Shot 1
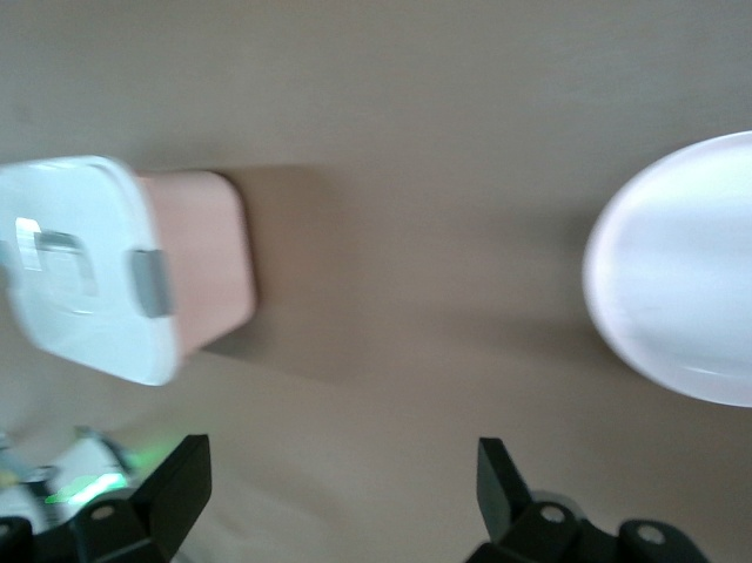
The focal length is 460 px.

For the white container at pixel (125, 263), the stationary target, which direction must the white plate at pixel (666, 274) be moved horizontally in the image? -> left
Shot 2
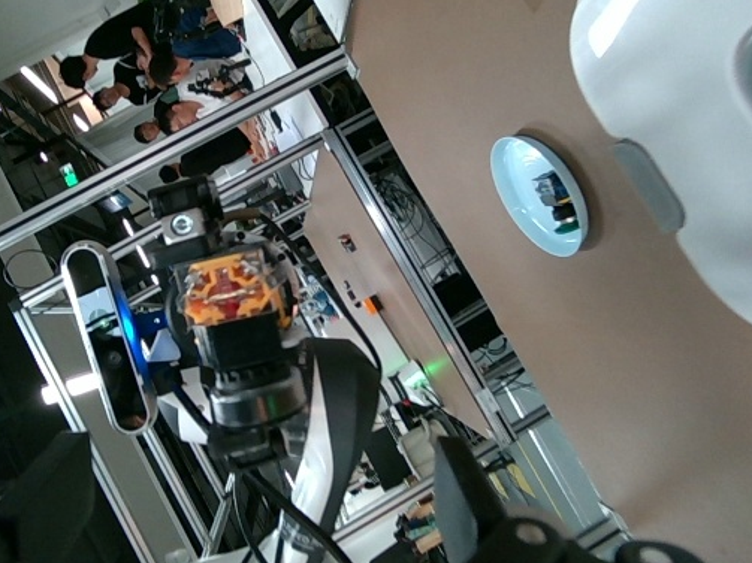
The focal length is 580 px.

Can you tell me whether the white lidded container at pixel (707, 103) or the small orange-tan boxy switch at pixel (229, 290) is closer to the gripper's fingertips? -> the small orange-tan boxy switch
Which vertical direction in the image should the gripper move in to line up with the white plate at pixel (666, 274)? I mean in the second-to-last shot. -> up
